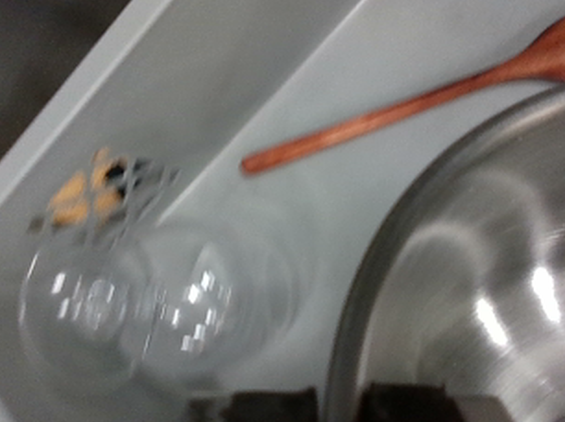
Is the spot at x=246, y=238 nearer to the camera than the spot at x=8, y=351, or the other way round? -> The spot at x=8, y=351
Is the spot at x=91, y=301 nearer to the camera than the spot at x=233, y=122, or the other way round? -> The spot at x=91, y=301
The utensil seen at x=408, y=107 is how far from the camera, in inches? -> 12.1 in
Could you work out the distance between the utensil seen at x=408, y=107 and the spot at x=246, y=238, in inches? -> 4.8 in
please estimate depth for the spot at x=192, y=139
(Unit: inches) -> 12.9 in
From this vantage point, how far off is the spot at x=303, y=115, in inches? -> 13.3 in
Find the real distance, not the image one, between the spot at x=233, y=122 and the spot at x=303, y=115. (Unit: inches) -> 1.7 in
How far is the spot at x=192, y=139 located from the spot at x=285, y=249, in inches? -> 3.3 in
